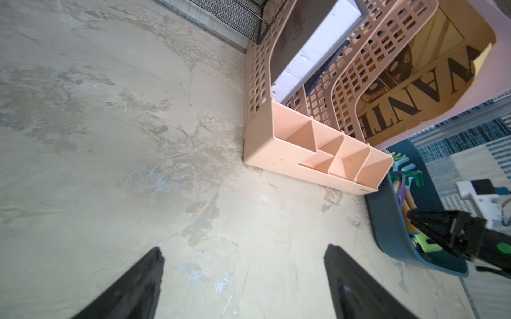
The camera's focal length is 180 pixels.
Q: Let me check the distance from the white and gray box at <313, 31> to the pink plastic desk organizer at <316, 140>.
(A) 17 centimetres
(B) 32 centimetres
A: A
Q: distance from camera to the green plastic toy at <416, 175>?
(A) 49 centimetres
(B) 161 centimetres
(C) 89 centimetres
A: A
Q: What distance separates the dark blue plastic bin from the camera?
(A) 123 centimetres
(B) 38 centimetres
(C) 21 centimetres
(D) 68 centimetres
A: B
